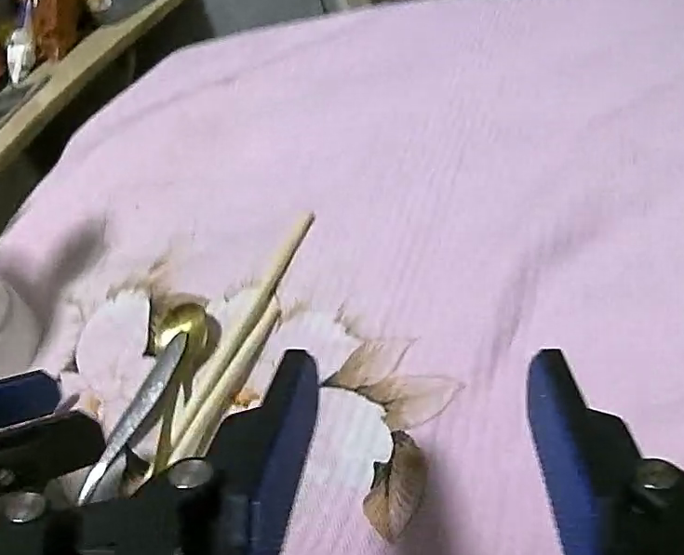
[INFO] camera range to the point at column 223, row 99 (metres): 0.348
[INFO] measured depth of the point at column 662, row 347 (metres): 0.150
[INFO] the point at column 396, row 46 vs the point at column 80, row 111 farther: point at column 80, row 111
